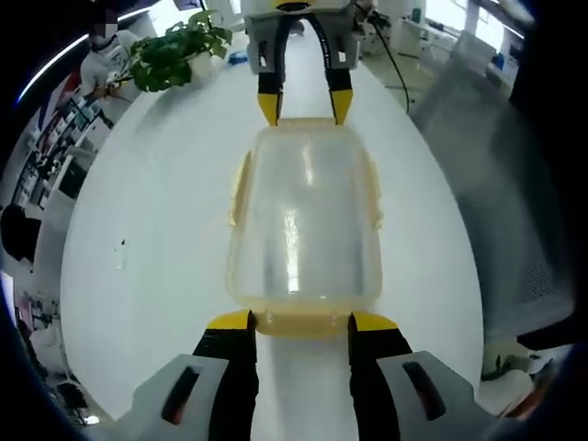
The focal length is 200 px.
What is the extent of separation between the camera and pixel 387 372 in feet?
0.15

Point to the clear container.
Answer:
(305,219)

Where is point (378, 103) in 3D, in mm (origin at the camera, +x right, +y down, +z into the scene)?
(164, -245, 329)

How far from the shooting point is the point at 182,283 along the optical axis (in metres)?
0.22

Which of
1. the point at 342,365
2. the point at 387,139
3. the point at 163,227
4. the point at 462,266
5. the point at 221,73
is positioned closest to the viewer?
the point at 342,365

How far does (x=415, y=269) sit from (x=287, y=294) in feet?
0.51

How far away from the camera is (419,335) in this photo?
16.7 centimetres

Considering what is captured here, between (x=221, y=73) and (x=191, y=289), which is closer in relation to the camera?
(x=191, y=289)

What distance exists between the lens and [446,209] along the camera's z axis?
0.23 meters

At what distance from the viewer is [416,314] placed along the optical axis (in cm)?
17.8

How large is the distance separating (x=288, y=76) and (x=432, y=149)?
388 millimetres

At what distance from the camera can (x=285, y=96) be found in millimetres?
363

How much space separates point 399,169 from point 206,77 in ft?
2.05

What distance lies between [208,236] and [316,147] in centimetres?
18.1

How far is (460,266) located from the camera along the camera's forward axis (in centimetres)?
19.0

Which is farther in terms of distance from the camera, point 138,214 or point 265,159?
point 138,214

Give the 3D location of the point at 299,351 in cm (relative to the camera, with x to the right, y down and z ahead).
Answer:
(-0.1, 14.2, 17.8)

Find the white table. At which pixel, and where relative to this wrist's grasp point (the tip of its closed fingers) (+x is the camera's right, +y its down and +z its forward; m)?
(156, 211), offset (-0.250, -0.066, 0.153)

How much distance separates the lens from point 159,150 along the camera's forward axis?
1.158ft
